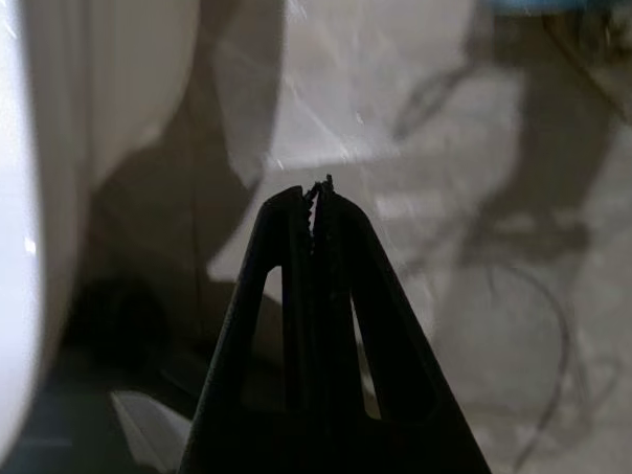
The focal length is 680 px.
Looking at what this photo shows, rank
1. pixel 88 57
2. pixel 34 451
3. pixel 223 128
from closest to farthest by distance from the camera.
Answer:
pixel 88 57 < pixel 34 451 < pixel 223 128

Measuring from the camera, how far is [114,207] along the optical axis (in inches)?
29.75

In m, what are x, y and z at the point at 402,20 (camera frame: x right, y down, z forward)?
(0.078, -0.202, 0.639)

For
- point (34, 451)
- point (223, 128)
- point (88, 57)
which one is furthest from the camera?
point (223, 128)

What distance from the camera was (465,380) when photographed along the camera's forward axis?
780 mm

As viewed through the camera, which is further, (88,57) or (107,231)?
(107,231)

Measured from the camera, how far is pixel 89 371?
23.16 inches

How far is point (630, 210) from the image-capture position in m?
0.682

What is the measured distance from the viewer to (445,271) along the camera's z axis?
2.403 feet

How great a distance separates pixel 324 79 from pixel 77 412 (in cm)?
39.3

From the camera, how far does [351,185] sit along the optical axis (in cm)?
71.0

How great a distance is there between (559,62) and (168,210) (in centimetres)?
42.1

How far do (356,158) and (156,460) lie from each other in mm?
351

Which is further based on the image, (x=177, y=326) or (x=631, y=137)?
(x=177, y=326)

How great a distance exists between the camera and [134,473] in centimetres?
59.4

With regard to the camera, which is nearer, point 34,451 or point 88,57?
point 88,57

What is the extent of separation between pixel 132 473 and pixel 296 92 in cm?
39.7

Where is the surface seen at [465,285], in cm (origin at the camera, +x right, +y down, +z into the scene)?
(15.5, 5.0, 73.5)

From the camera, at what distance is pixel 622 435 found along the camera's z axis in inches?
30.33

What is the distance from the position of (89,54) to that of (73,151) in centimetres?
5.6

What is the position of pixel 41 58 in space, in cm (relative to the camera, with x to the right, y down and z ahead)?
(-12.0, -7.8, 28.3)

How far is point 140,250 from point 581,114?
0.481 m

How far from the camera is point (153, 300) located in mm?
795
